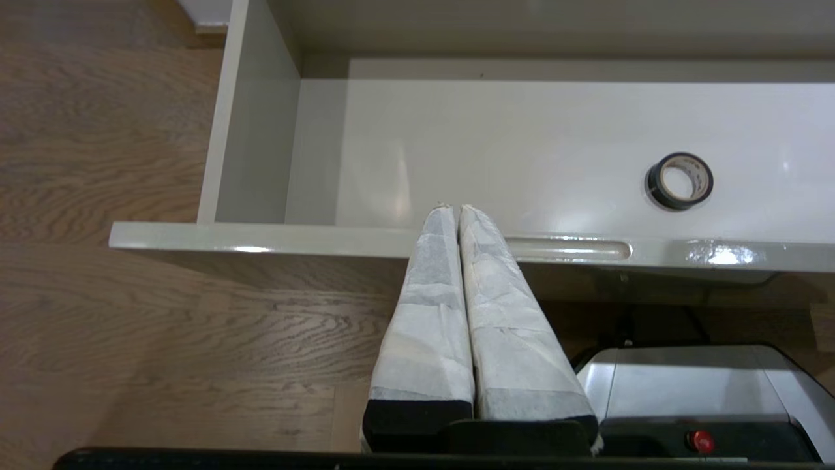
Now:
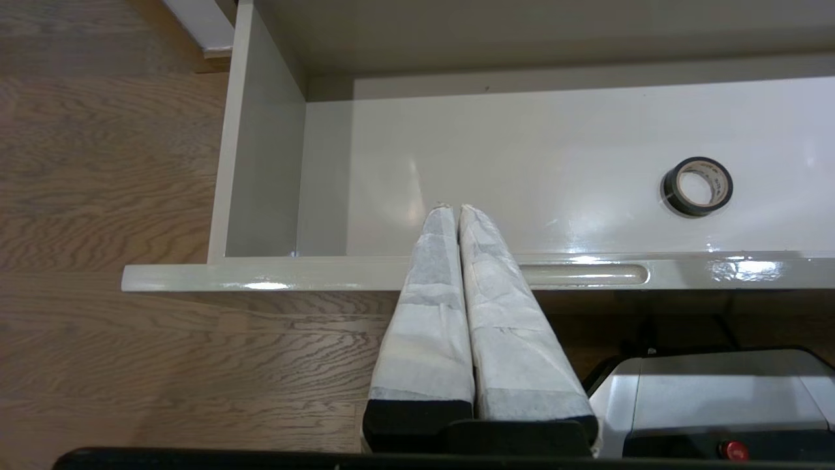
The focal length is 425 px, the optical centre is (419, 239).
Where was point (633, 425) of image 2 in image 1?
[607, 413]
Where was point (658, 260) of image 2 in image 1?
[640, 239]
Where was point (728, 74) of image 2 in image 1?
[714, 75]
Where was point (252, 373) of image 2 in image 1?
[231, 352]
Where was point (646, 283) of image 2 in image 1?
[628, 259]
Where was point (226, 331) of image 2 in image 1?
[206, 310]
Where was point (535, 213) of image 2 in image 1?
[523, 200]
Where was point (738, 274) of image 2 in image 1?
[714, 256]
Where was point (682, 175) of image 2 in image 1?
[666, 169]
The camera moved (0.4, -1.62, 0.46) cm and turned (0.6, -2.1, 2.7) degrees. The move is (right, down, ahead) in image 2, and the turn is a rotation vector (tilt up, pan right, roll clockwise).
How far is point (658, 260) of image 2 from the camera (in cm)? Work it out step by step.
Match in image 1: (640, 239)
Lens distortion: small
Without the rotation = (640, 239) rotated by (-0.6, 2.1, -2.7) degrees = (660, 233)
Shift in y = 233 − 260 = -27 px
Pixels from centre = 233 − 239 = -6 px
Depth = (focal length × move down − pixels from centre × move ahead) / shift = (425 × (-1.62) − (-6) × 0.46) / (-27) = (-688.5 − (-2.76)) / (-27) = -685.74 / (-27) = 25.4 cm
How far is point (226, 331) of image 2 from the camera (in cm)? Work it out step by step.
Match in image 1: (206, 310)
Lens distortion: small
Without the rotation = (206, 310) rotated by (-0.6, 2.1, -2.7) degrees = (228, 323)
Shift in y = 323 − 331 = -8 px, too small to triangulate
Depth ≈ 85.2 cm
